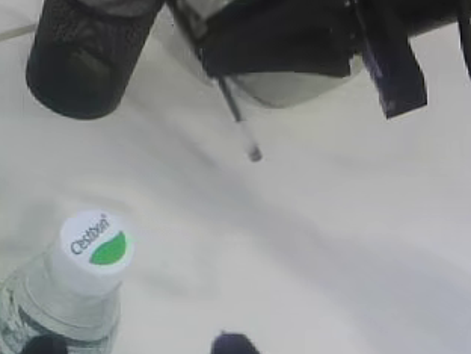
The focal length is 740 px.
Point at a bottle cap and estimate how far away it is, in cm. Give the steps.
Location: (89, 256)
Opposite edges: (72, 291), (111, 214)
Size in pixels = √((111 − 72)² + (291 − 214)²) = 86 px
Physical size ≈ 3.4 cm
Distance from the camera = focal length × physical size ÷ size in pixels = 740 × 3.4 ÷ 86 = 29.3 cm
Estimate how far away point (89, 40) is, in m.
0.514
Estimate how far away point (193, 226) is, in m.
0.547
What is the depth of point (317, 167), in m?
0.629
